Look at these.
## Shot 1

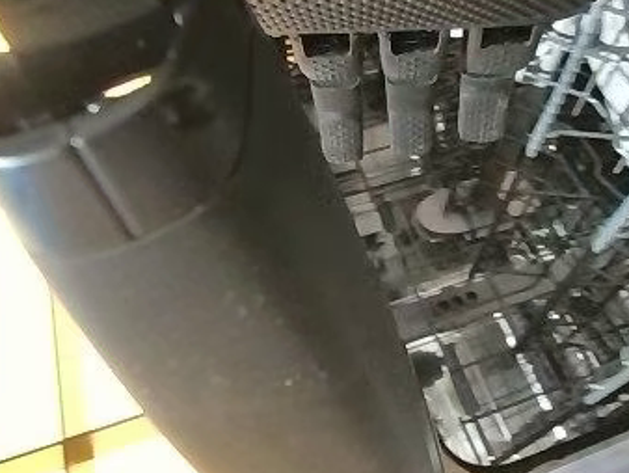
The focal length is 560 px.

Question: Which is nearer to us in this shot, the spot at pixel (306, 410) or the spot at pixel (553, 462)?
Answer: The spot at pixel (306, 410).

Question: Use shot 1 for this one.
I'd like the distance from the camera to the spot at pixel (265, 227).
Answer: 56 millimeters.

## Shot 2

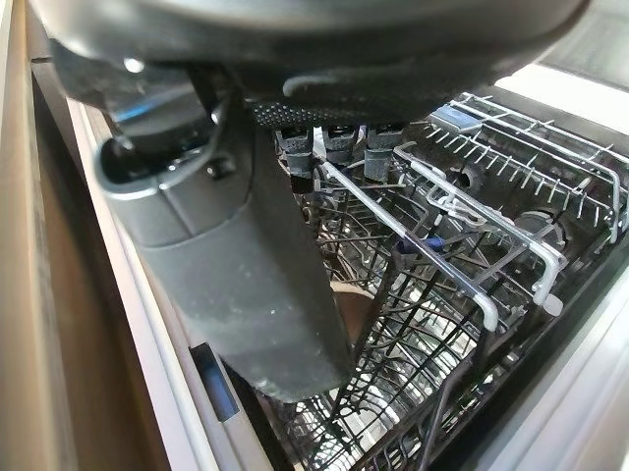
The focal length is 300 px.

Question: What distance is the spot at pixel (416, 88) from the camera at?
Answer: 62 millimeters.

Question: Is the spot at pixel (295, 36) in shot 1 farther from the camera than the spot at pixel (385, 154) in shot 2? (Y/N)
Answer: N.

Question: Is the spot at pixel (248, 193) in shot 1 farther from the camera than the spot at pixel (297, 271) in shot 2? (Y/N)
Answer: N.

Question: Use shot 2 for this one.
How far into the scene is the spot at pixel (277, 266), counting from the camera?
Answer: 70 millimeters.

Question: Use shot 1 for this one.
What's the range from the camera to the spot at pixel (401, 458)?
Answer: 81 millimeters.

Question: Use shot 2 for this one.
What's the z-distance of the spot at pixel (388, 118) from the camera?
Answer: 78 millimeters.

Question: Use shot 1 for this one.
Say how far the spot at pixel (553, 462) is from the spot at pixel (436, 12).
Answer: 276 millimeters.

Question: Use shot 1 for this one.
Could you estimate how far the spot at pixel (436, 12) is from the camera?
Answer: 88 millimeters.

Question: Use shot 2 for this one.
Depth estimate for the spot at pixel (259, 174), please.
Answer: 63 millimeters.

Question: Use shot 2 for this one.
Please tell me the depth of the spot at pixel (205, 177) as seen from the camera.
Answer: 54 millimeters.

